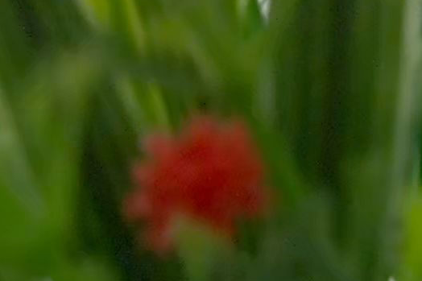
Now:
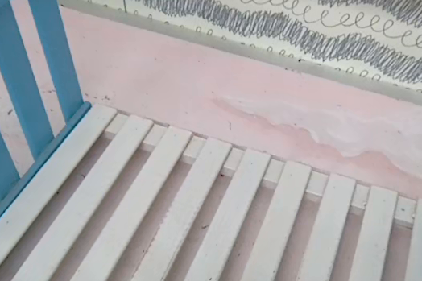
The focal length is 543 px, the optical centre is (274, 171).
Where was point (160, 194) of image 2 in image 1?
out of view
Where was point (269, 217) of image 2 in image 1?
out of view
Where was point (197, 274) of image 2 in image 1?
out of view
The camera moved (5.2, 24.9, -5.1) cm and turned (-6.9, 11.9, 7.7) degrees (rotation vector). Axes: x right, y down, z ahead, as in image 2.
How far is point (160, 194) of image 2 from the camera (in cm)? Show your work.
In image 1: out of view, so can't triangulate
Depth by eye ≈ 36.7 cm
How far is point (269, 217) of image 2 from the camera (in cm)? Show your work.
In image 1: out of view, so can't triangulate
Depth by eye ≈ 35.4 cm
